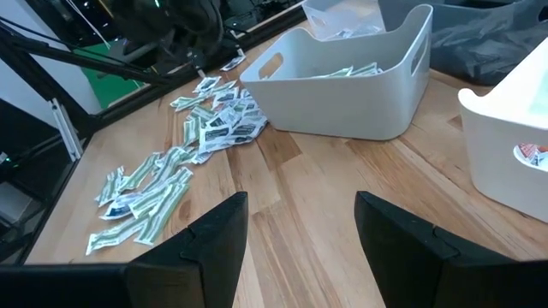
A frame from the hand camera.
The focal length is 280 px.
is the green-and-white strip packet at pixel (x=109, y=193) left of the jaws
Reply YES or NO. YES
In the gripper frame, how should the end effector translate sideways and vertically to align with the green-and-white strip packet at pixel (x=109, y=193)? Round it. 27 cm left, then 15 cm down
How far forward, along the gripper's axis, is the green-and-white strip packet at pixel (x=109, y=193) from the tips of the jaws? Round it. 28 cm
